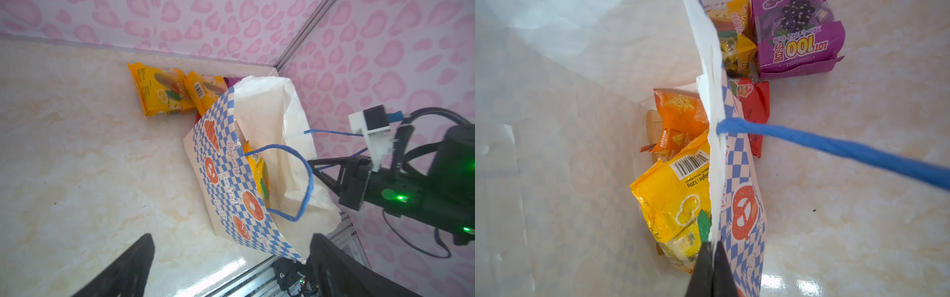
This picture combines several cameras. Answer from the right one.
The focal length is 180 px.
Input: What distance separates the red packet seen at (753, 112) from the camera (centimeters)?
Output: 31.2 centimeters
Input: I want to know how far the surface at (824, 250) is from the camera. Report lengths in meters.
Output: 0.288 meters
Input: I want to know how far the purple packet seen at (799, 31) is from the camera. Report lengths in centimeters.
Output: 29.6 centimeters
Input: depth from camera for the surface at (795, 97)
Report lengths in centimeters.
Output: 34.6 centimeters
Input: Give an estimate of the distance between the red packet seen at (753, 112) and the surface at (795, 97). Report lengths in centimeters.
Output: 10.1 centimeters
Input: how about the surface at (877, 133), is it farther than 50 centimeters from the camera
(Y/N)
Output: N
